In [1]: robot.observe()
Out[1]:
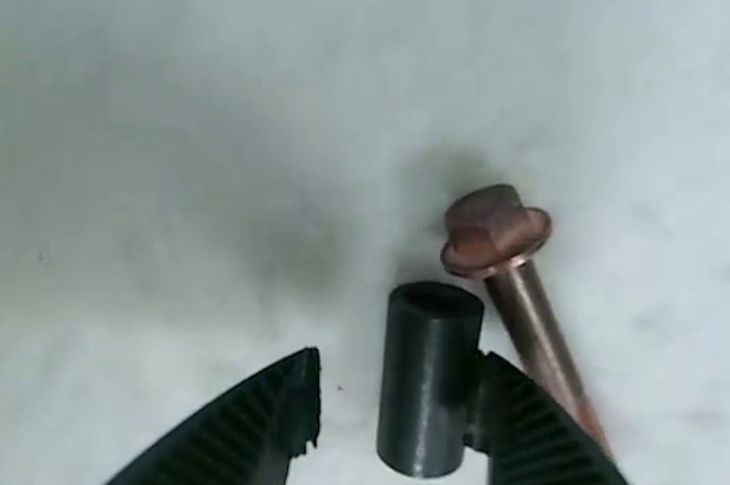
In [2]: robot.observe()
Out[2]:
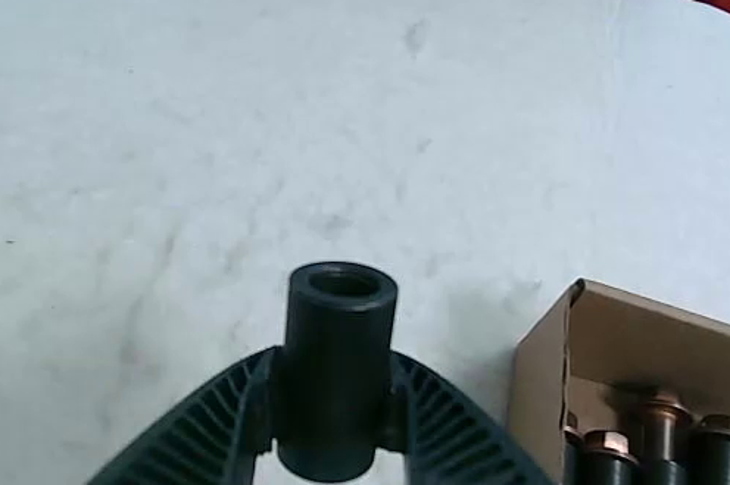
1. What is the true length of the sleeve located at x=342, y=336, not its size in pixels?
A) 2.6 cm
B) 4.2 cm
B
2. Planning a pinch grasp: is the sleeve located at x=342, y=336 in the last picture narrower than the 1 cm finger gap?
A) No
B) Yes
A
